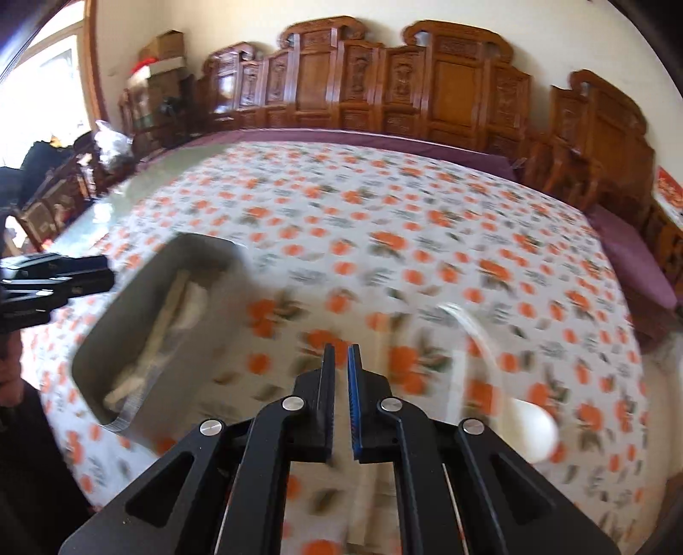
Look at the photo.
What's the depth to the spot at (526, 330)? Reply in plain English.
I'd say 22.0 cm.
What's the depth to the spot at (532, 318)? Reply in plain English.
I'd say 22.9 cm.
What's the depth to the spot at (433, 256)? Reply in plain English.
I'd say 29.7 cm.
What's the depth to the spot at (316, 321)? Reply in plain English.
I'd say 24.0 cm.
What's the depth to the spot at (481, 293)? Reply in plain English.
I'd say 25.6 cm.
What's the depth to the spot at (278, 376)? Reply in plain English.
I'd say 20.3 cm.
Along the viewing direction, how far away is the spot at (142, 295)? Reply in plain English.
Around 23.2 cm.
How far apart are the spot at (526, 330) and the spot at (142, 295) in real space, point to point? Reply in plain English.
It's about 41.4 cm.
